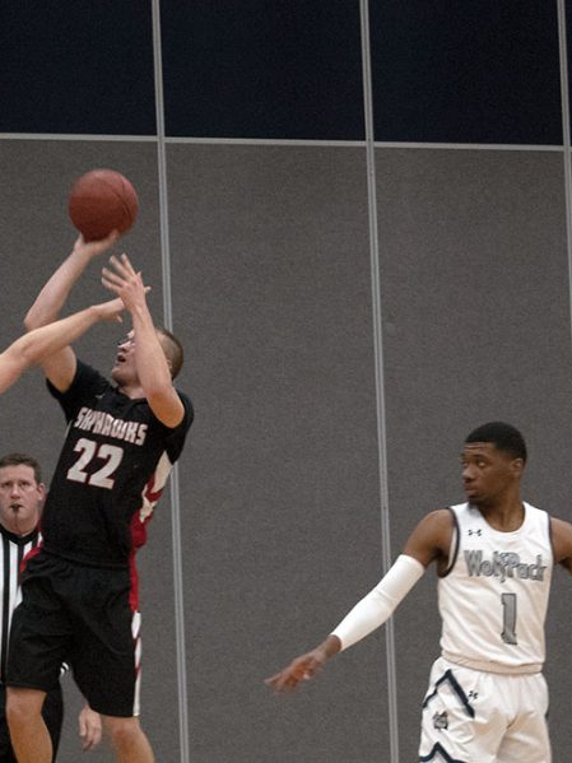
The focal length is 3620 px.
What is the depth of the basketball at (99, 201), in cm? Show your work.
Endpoints: (98, 168), (98, 242)
Physical size ≈ 30.7 cm
Size in pixels = 242 − 168 = 74 px
Depth = focal length × physical size / size in pixels = 3620 × 30.7 / 74 = 1501.8 cm
